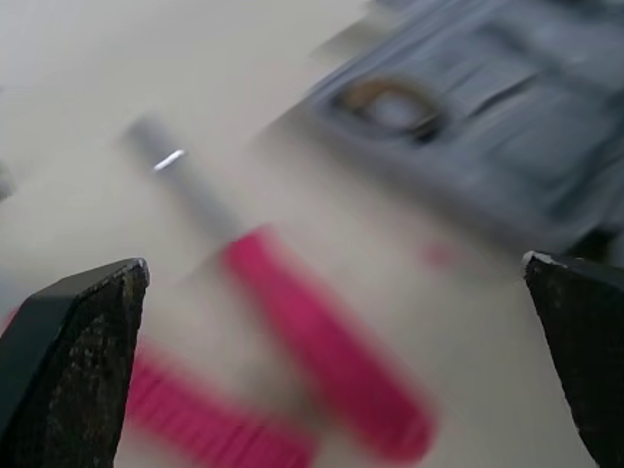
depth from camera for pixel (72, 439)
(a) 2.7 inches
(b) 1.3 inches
a
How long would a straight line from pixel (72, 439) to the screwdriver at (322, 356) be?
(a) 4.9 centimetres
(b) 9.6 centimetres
b
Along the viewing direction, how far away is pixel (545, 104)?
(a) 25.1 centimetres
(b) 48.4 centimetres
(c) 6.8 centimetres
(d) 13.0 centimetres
a
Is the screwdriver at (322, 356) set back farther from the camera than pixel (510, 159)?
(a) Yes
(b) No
b
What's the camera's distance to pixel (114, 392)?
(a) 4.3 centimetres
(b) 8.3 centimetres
b
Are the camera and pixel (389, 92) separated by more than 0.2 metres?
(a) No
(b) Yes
b
